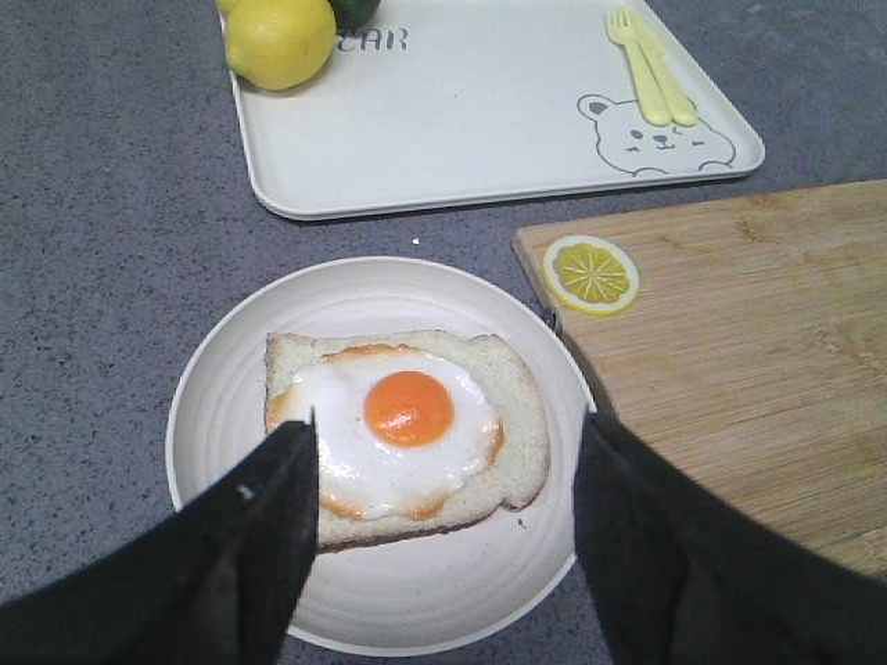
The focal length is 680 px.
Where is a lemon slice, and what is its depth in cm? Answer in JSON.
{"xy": [589, 273], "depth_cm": 39.5}
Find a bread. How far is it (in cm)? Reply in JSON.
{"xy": [509, 484], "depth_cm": 31.3}
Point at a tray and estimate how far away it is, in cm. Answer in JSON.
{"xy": [453, 103], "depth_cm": 50.6}
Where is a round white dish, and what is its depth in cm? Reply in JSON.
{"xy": [417, 596], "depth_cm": 28.9}
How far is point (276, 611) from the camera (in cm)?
9.4
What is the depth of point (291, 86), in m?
0.475
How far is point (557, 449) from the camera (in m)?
0.332
